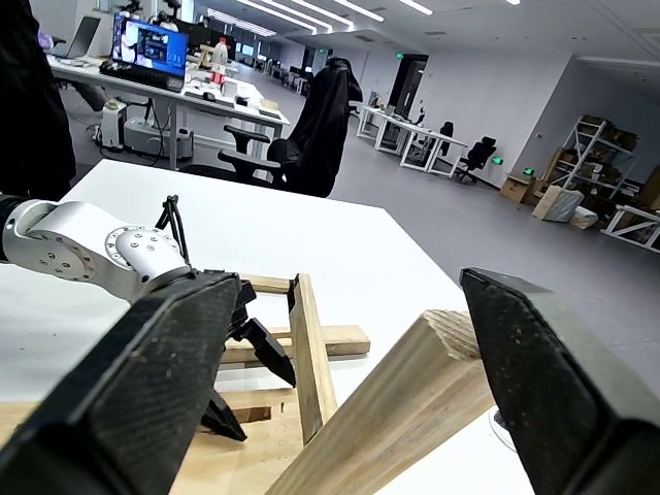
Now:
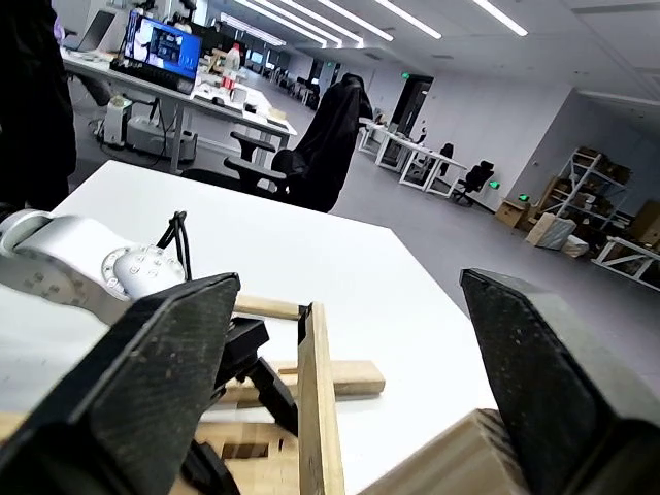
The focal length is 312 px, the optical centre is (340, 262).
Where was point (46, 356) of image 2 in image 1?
[57, 329]
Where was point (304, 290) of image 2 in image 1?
[297, 267]
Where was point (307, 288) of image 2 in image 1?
[300, 265]
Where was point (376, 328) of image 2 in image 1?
[367, 297]
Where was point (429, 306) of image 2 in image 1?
[420, 276]
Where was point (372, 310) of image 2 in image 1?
[363, 282]
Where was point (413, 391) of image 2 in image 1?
hidden
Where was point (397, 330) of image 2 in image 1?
[387, 298]
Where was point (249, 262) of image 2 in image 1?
[243, 245]
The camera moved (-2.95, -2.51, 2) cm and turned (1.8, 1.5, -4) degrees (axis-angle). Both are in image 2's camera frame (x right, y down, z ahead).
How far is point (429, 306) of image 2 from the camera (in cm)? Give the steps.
In image 1: (420, 276)
Lens distortion: small
With the camera's turn undone = (420, 276) rotated by (-1.8, -1.5, 4) degrees = (410, 291)
Shift in x = 410 − 429 = -19 px
Pixels from centre = 410 − 340 = 70 px
Depth = (focal length × move right − pixels from centre × move ahead) / shift = (312 × (-2.95) − 70 × 2) / (-19) = (-920.4 − 140) / (-19) = -1060.4 / (-19) = 55.8 cm
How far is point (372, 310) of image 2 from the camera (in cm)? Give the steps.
In image 1: (363, 282)
Lens distortion: small
With the camera's turn undone = (363, 282) rotated by (-1.8, -1.5, 4) degrees = (353, 293)
Shift in x = 353 − 372 = -19 px
Pixels from centre = 353 − 340 = 13 px
Depth = (focal length × move right − pixels from centre × move ahead) / shift = (312 × (-2.95) − 13 × 2) / (-19) = (-920.4 − 26) / (-19) = -946.4 / (-19) = 49.8 cm
